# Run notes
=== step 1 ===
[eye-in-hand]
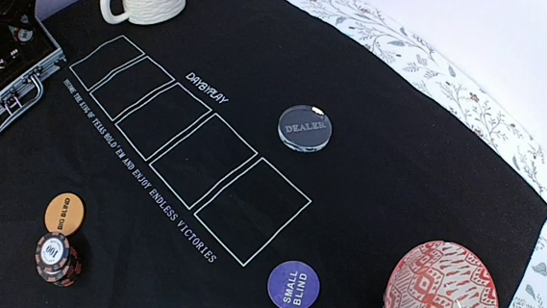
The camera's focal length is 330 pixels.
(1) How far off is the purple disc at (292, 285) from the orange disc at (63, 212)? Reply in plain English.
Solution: About 0.246 m.
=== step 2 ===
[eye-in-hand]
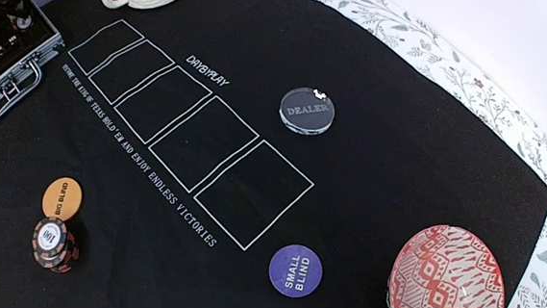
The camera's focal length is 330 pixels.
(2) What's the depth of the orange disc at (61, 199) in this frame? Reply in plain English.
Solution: About 0.284 m.
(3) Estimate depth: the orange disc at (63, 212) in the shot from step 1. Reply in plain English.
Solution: Around 0.291 m.
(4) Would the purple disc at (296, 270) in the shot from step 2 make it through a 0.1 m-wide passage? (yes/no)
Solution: yes
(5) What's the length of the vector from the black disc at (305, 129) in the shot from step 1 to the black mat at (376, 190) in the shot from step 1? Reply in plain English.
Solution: It comes to 0.103 m.
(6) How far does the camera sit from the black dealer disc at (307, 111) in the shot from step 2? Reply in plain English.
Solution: Around 0.349 m.
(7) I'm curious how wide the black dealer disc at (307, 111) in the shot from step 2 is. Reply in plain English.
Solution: About 0.062 m.
